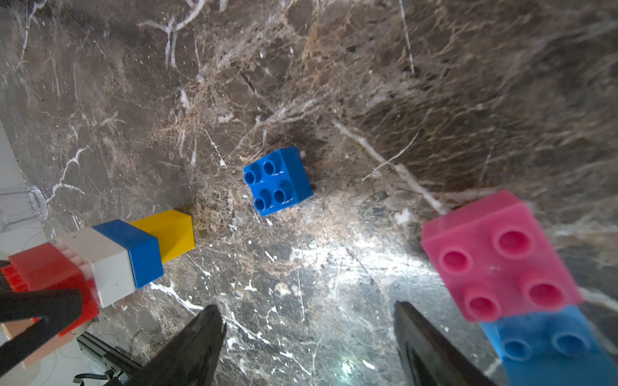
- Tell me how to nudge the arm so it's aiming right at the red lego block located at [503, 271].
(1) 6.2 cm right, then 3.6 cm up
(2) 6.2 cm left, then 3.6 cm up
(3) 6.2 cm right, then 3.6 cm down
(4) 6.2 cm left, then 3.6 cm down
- (1) 6.2 cm right, then 3.6 cm up
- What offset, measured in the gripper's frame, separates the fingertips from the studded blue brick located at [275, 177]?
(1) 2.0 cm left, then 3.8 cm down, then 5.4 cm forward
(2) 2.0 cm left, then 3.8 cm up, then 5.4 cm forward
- (2) 2.0 cm left, then 3.8 cm up, then 5.4 cm forward
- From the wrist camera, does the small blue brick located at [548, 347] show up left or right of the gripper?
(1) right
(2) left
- (1) right
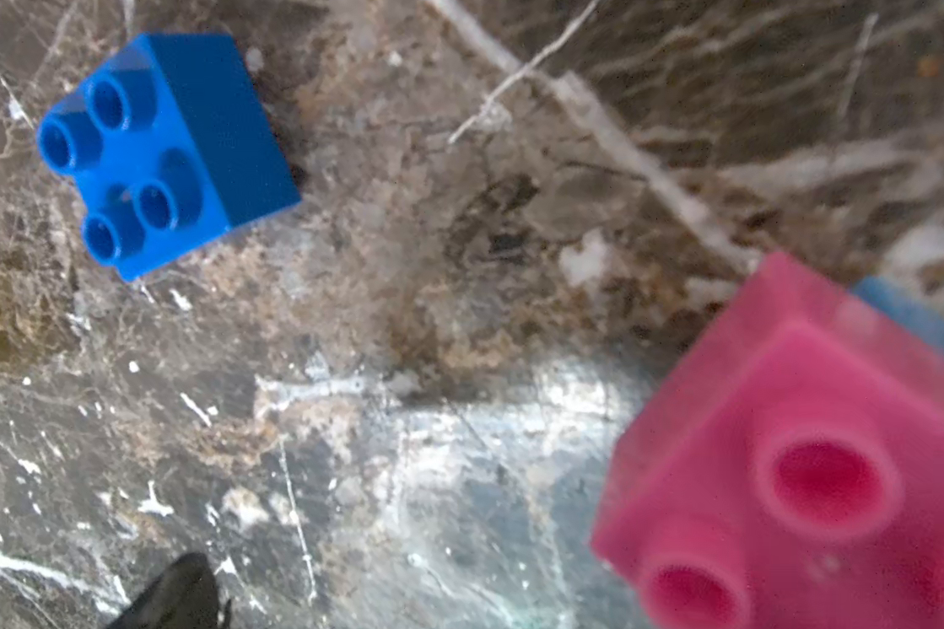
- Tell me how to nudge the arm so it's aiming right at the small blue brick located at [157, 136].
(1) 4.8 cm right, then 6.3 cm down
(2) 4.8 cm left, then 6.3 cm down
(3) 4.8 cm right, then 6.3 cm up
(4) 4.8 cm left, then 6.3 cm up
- (4) 4.8 cm left, then 6.3 cm up
